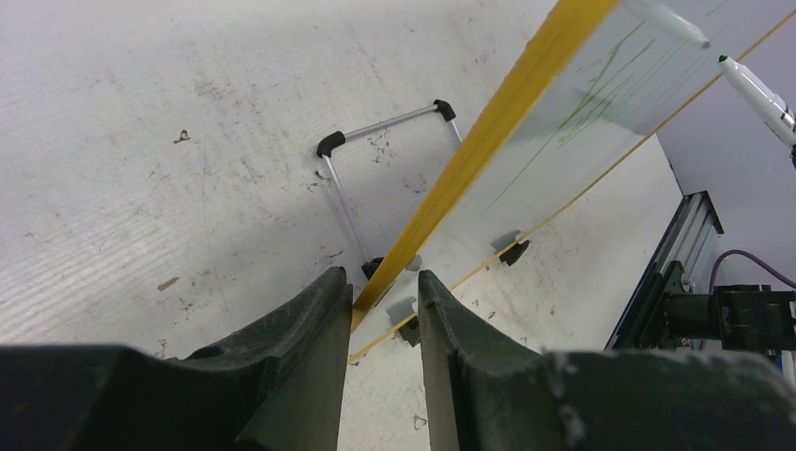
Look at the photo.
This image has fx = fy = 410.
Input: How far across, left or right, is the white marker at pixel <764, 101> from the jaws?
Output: Right by 0.178 m.
